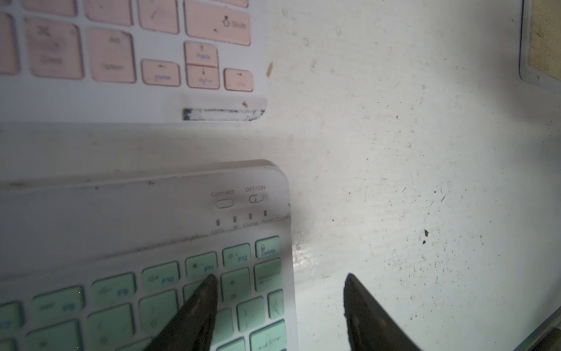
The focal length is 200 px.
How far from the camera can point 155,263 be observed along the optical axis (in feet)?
0.259

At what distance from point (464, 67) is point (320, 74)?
0.163 meters

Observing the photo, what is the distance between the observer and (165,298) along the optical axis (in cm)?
8.0

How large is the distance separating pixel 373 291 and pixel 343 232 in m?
0.054

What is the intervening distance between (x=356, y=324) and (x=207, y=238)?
0.236 ft

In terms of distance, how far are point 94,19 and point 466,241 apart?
1.030 feet

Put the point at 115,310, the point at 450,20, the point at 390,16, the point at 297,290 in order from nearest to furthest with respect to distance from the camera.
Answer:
the point at 115,310 < the point at 297,290 < the point at 390,16 < the point at 450,20

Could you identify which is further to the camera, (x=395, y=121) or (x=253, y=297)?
(x=395, y=121)

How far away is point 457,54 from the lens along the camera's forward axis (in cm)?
17.6

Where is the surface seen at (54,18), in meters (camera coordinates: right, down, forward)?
(-0.082, -0.053, 0.071)

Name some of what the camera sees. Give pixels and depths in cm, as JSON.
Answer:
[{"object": "mint keypad", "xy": [121, 297], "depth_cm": 7.4}]

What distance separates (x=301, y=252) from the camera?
0.394 ft

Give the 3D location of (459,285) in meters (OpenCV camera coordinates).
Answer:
(0.182, 0.107, 0.197)

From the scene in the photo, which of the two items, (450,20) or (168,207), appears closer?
(168,207)

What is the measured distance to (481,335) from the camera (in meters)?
0.221

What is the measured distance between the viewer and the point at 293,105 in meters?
0.113

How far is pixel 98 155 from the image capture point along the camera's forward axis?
79mm

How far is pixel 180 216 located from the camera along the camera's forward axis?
0.083 m
